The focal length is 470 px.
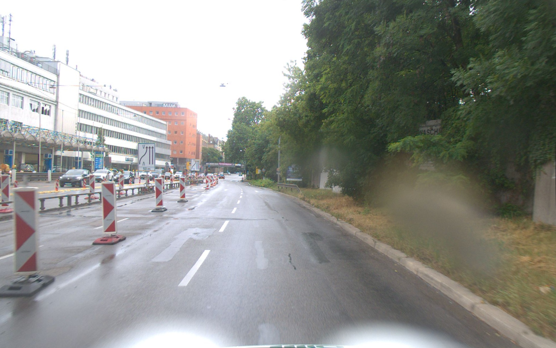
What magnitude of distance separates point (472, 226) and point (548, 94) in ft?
10.5

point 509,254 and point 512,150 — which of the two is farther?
point 512,150

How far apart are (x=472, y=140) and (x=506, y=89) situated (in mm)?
3234

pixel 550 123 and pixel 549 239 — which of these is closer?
pixel 549 239

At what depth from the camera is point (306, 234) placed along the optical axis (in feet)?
39.7

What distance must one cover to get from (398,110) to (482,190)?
4676mm

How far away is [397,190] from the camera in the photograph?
17.7 meters

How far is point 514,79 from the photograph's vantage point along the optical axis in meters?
8.69

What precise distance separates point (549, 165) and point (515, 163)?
2.29 meters

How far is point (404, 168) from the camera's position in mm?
17893

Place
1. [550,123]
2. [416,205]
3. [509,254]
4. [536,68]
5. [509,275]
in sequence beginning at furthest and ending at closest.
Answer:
1. [416,205]
2. [550,123]
3. [536,68]
4. [509,254]
5. [509,275]

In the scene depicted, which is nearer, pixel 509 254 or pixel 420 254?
pixel 509 254

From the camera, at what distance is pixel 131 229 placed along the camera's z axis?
1251cm

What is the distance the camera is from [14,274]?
571 cm

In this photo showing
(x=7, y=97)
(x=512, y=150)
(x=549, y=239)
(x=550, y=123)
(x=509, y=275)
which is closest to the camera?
(x=509, y=275)

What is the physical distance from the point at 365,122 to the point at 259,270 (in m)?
12.7

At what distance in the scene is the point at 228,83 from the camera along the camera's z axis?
42277 mm

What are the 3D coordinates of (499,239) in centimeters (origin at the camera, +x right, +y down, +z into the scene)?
(387, 115, 834)

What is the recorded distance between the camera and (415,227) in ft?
35.5

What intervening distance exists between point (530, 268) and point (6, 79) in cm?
7643

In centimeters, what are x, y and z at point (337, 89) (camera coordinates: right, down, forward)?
(219, -308, 1856)

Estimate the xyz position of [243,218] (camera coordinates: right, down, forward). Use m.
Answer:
(-1.34, 1.56, 16.18)

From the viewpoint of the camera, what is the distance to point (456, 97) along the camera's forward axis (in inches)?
970
